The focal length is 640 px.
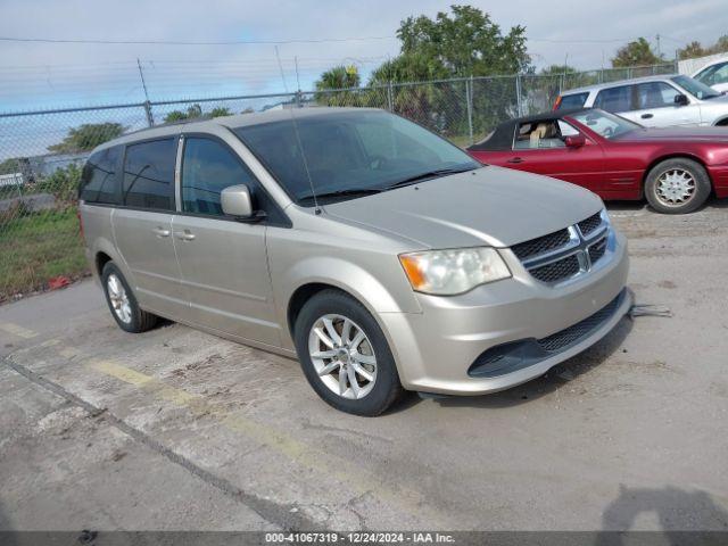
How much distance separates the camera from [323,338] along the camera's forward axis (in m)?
3.68

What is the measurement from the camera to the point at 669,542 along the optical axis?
8.00ft

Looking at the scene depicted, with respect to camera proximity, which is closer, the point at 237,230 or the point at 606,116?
the point at 237,230

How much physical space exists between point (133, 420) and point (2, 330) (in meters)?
3.61

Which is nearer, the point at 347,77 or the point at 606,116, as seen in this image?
the point at 606,116

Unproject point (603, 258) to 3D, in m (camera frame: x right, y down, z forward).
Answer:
(1.41, -0.08, 3.77)

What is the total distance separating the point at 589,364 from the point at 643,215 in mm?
4494

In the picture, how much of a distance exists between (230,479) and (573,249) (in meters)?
2.18

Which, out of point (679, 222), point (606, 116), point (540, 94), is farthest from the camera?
point (540, 94)

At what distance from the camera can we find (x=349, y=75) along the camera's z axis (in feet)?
61.2

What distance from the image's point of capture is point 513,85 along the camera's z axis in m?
17.2

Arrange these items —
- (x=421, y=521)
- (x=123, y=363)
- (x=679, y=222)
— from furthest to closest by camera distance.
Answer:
1. (x=679, y=222)
2. (x=123, y=363)
3. (x=421, y=521)

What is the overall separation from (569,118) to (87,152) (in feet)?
24.8

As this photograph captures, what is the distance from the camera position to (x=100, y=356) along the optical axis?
546 centimetres

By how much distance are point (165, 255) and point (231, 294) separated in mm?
863

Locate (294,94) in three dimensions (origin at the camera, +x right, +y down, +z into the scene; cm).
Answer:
(-126, -320, 1153)

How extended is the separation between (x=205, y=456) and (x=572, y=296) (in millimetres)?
2163

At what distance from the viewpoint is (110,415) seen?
4.23 metres

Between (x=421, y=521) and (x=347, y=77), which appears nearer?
(x=421, y=521)

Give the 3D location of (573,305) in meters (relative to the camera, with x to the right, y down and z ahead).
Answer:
(1.10, 0.17, 3.36)

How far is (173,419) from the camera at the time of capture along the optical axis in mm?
4043

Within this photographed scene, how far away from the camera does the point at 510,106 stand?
56.1 ft

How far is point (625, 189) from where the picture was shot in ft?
25.3
